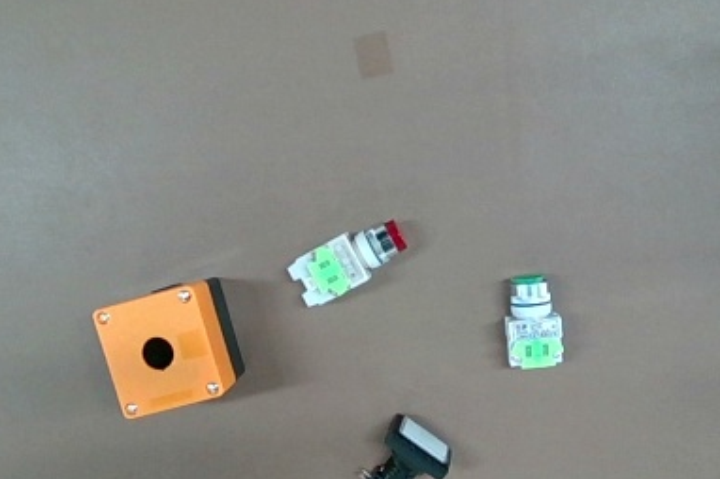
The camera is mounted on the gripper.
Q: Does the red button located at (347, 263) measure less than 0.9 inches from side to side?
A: no
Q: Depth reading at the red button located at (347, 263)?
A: about 20.1 inches
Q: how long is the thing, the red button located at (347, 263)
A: about 3.1 inches
